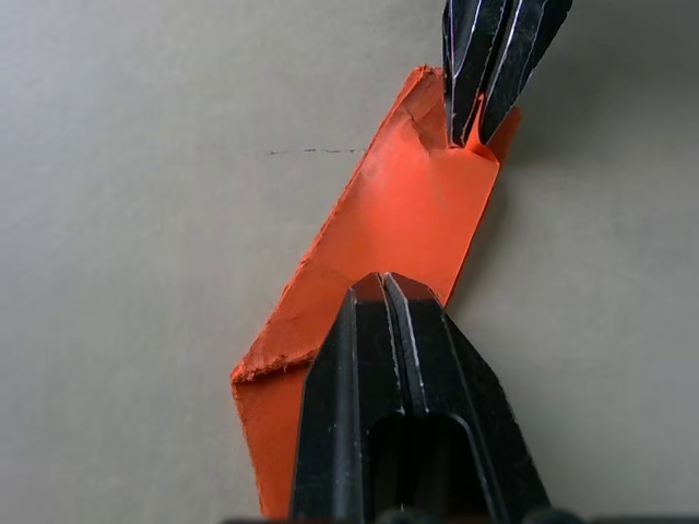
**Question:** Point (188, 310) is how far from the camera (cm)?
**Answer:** About 10.3 cm

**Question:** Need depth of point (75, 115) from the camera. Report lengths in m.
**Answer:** About 0.125 m

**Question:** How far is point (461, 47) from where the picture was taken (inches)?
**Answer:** About 4.5 in

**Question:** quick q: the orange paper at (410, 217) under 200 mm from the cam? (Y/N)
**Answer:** Y

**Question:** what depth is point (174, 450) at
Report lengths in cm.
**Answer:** About 9.1 cm

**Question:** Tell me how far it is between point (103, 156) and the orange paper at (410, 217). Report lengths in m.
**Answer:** About 0.087 m

